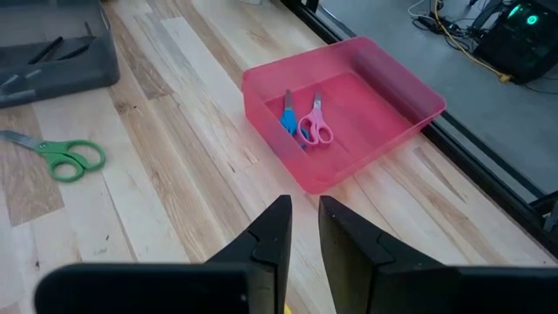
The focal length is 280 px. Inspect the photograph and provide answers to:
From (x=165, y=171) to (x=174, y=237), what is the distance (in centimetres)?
8.7

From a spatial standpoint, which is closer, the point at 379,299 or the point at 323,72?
the point at 379,299

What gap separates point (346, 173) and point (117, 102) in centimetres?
32.9

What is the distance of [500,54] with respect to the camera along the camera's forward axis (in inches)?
92.06

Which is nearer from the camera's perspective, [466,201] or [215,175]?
[215,175]

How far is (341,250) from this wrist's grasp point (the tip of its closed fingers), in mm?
32

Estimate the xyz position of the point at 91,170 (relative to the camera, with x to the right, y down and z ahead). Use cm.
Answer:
(-22.2, 1.4, 33.2)

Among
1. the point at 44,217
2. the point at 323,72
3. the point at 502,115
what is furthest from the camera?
the point at 502,115

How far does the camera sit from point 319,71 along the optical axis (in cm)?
48.0

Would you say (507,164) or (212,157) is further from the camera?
(507,164)

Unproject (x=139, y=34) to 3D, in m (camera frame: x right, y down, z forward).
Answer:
(-0.241, -0.215, 0.487)

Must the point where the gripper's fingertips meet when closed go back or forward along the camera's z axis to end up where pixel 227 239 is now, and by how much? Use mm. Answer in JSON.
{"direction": "forward", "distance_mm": 208}

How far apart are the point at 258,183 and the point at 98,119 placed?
0.756ft

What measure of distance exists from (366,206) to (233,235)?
178 mm

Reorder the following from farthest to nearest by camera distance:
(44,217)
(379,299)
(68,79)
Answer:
(68,79)
(44,217)
(379,299)

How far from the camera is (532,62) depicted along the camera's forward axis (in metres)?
2.20

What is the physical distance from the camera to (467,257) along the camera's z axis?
359 millimetres

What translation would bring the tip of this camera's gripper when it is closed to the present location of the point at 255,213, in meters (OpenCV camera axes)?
(-0.039, 0.047, 0.232)

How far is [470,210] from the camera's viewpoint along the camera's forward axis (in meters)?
0.40

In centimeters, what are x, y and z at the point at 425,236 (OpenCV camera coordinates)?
(19.0, 10.1, 36.5)

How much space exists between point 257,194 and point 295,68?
204 millimetres

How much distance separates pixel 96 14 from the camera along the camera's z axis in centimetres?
43.8

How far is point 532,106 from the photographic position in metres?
2.21

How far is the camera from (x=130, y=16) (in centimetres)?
51.2

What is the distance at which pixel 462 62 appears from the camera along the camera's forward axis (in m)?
2.42

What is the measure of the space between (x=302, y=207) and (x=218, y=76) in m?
0.26

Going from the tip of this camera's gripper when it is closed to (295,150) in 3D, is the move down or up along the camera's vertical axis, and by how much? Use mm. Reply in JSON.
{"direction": "up", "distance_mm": 28}
